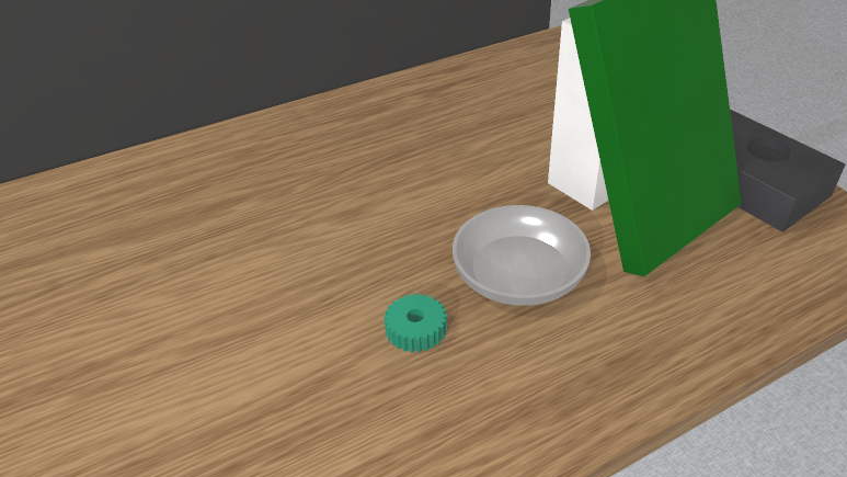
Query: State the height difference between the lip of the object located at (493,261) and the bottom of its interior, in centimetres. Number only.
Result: 2.4
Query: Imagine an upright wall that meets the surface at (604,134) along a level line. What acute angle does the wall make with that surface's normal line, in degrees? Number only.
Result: 90
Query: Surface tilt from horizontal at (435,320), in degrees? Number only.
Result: 1
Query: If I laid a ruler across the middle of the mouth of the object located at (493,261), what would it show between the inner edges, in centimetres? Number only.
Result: 12.3
